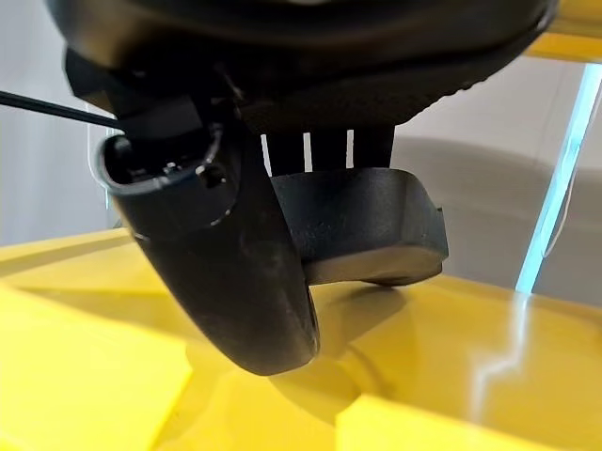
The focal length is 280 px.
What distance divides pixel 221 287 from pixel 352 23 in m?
0.055

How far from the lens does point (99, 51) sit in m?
0.046

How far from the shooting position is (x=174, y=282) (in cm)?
6.5

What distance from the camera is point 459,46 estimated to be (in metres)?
0.049

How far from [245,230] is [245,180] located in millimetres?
10

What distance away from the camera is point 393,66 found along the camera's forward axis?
2.11 inches

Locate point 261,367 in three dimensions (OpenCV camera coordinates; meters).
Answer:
(-0.012, 0.040, 0.085)

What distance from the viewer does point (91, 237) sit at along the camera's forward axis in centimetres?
37.8

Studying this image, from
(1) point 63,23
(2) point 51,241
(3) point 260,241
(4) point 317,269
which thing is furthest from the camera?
(2) point 51,241

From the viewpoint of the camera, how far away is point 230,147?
0.056m

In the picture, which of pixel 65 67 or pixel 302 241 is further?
pixel 302 241

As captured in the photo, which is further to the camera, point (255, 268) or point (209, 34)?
point (255, 268)

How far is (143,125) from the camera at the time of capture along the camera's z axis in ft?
0.179

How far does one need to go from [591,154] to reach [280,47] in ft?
2.223

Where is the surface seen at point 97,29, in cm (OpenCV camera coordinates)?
(-3.0, -3.0, 4.1)

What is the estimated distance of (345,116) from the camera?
3.08 inches

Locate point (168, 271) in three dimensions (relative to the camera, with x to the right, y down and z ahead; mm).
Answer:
(-29, 8, 63)

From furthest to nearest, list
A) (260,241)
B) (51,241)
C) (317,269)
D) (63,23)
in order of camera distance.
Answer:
(51,241) → (317,269) → (260,241) → (63,23)

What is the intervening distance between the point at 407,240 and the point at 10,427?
189mm

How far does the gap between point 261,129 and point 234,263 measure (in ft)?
0.126

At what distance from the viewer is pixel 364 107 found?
0.073 m

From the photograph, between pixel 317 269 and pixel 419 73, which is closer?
pixel 419 73
